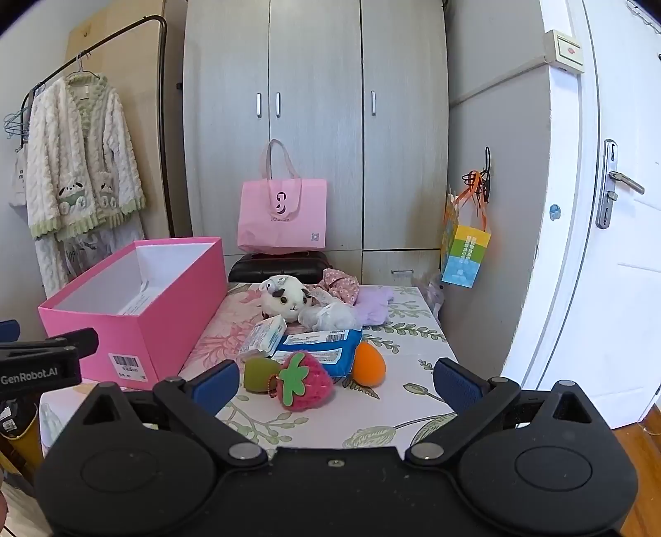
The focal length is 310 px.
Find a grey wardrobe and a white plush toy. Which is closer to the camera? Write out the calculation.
Grey wardrobe: pixel (345, 81), depth: about 95.7 cm
White plush toy: pixel (285, 297), depth: about 44.0 cm
Depths: 44.0 < 95.7
Closer to the camera: white plush toy
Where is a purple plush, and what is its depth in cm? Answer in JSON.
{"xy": [370, 308], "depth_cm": 45.0}
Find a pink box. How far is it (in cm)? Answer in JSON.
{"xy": [168, 308], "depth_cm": 33.3}
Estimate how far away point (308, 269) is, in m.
1.050
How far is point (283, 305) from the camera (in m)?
0.440
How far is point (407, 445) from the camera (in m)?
0.266
